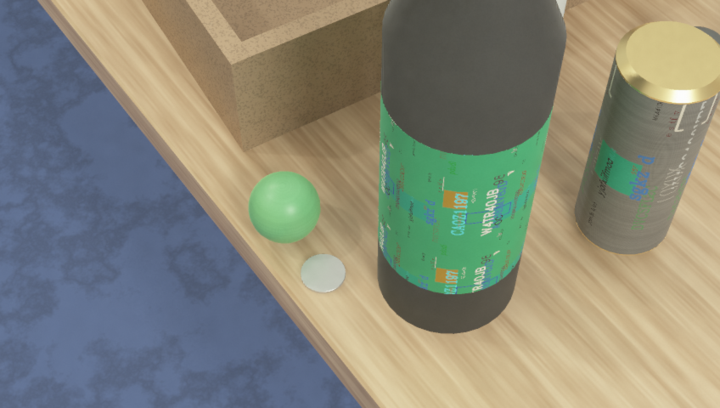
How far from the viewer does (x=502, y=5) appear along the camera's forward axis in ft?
1.345

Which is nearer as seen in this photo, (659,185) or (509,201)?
(509,201)

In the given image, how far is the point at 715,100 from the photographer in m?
0.511

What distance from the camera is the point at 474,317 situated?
568 mm

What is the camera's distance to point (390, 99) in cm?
46.2

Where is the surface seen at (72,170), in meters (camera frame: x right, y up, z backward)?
(-0.440, 0.051, -1.673)

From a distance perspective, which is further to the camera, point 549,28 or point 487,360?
point 487,360

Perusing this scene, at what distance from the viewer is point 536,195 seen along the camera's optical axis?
0.632 metres

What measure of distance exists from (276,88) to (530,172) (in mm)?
192

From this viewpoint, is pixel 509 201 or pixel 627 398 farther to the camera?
pixel 627 398

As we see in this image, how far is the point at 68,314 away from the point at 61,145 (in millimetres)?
308

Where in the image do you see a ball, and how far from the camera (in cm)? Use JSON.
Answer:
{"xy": [284, 206], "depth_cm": 58.3}

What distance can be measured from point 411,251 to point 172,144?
0.196 m

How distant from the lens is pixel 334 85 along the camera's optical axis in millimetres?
651

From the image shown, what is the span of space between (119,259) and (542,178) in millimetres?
1045

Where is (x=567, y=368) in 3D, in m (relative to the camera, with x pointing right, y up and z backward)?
(0.107, -0.085, -0.566)

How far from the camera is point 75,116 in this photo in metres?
1.737

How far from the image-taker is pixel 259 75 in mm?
609
